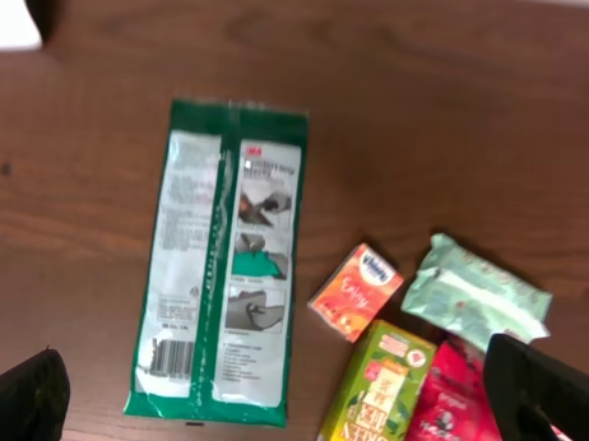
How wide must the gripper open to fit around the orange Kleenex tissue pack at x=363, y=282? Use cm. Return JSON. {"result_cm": 5.0}
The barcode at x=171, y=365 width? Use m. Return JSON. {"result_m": 0.033}
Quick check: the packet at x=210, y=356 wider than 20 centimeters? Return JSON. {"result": false}
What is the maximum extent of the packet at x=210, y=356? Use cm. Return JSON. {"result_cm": 29.8}
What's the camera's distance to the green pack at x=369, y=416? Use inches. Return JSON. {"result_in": 13.5}
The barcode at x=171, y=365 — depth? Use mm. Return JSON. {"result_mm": 355}
